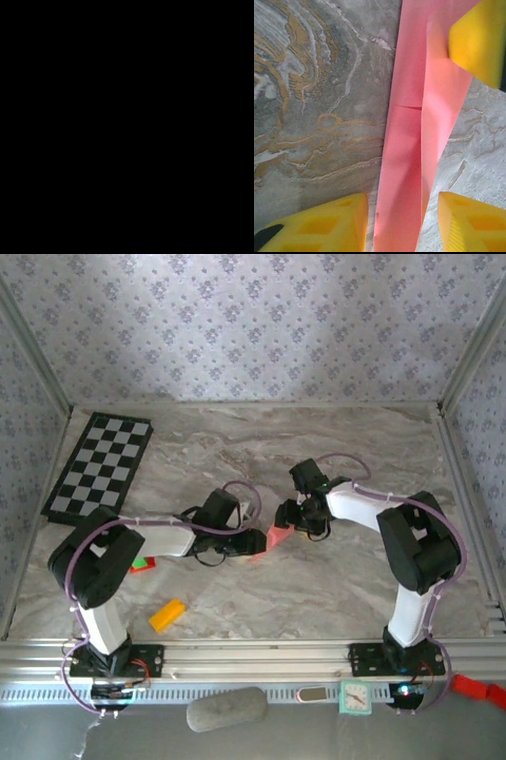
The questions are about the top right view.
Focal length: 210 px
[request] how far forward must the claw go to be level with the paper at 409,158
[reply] 18 millimeters or so.
